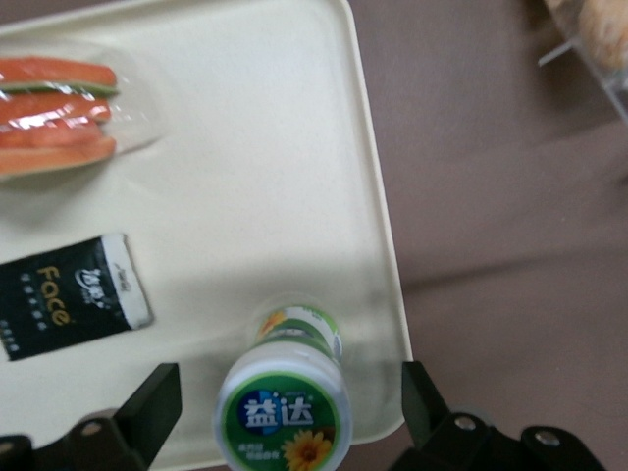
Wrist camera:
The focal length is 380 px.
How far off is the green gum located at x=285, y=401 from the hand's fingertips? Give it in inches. 0.7
